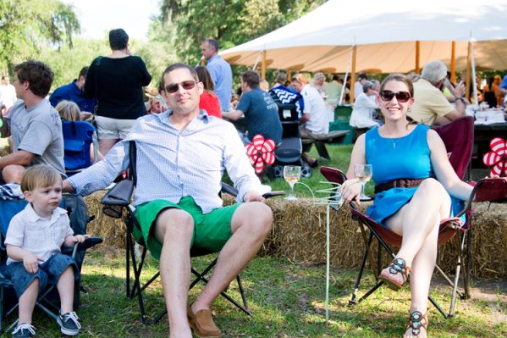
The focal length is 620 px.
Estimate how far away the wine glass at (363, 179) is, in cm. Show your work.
Opposite edges: (363, 164), (363, 200)
True size ≈ 19.0 cm
Size in the image = 200 - 164 = 36 px
Distance = focal length · true size / size in the image = 620 · 19.0 / 36 = 327.2 cm
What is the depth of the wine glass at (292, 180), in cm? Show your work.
Opposite edges: (292, 165), (292, 200)
True size ≈ 20.1 cm
Size in the image = 200 - 165 = 35 px
Distance = focal length · true size / size in the image = 620 · 20.1 / 35 = 356.1 cm
